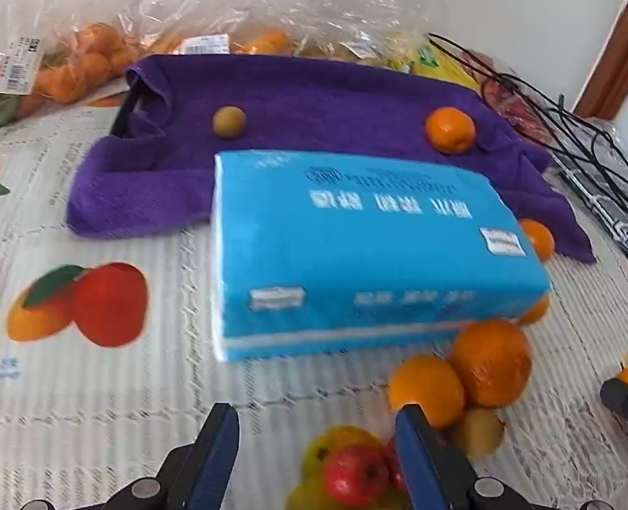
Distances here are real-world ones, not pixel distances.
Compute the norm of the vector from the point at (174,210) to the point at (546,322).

0.239 m

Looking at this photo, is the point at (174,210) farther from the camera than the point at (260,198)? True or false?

True

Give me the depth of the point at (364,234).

0.153 m

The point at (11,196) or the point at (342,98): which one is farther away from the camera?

The point at (342,98)

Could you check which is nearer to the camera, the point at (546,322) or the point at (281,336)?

The point at (281,336)

